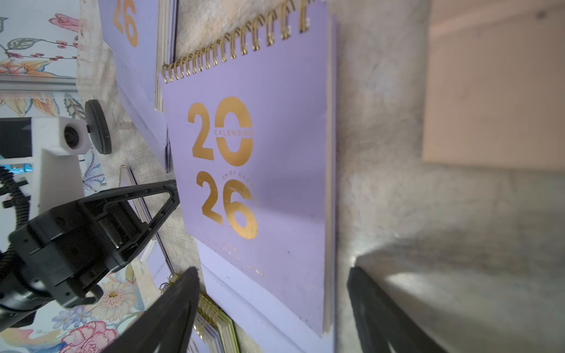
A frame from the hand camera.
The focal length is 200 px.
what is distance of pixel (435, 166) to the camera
6.7 cm
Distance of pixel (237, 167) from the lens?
12.0 cm
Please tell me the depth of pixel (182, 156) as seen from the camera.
16.1 cm
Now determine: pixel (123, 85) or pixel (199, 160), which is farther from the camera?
pixel (123, 85)
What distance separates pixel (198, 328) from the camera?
20.1 cm
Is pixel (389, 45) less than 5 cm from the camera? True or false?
false
